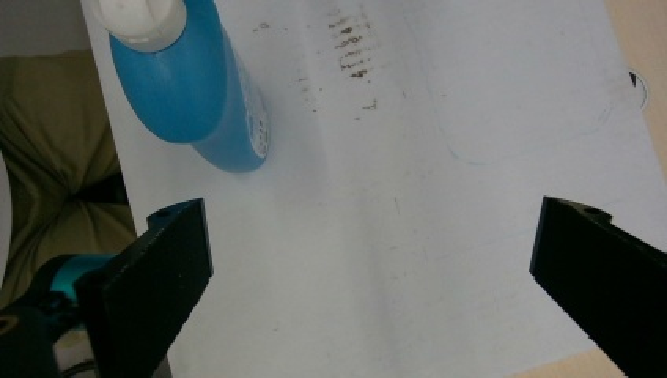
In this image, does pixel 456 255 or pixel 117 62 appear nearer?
pixel 117 62

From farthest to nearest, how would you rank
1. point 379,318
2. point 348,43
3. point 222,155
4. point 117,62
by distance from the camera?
point 348,43, point 379,318, point 222,155, point 117,62

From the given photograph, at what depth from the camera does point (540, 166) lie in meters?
0.328

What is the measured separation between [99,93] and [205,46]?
0.383 meters

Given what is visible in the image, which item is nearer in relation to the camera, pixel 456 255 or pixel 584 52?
pixel 456 255

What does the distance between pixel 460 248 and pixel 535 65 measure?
0.646ft

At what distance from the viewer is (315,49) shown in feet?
1.083

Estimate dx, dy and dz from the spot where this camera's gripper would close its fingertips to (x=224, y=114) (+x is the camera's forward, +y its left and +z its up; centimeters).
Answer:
(6.9, 6.7, 4.6)

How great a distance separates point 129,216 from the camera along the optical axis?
48.4cm

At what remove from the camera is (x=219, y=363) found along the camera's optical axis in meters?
0.303

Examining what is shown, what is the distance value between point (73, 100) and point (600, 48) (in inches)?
23.99

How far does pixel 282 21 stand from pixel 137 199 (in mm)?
217

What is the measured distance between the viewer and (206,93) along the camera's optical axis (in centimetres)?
16.6

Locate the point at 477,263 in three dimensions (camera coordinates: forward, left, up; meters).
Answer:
(0.316, -0.134, -0.070)

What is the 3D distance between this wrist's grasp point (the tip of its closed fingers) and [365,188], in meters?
0.209

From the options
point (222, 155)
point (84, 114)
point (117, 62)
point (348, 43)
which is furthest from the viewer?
point (84, 114)

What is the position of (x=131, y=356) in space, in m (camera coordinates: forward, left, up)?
(0.062, 0.037, -0.031)

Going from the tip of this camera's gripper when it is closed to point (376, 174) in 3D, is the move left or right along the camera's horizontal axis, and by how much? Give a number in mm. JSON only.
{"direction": "right", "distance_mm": 32}

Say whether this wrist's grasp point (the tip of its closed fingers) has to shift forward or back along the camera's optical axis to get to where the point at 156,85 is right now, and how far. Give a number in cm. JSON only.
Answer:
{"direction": "forward", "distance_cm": 4.3}

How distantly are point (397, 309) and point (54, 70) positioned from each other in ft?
1.653

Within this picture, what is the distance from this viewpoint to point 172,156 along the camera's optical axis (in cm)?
31.8

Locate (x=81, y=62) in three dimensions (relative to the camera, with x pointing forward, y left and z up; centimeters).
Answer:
(44.6, 33.1, 16.6)

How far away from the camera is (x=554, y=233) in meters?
0.087

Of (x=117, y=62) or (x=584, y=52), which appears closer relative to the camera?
(x=117, y=62)

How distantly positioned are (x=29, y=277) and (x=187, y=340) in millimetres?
256

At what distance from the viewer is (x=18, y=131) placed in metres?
0.417

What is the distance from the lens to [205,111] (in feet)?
0.558
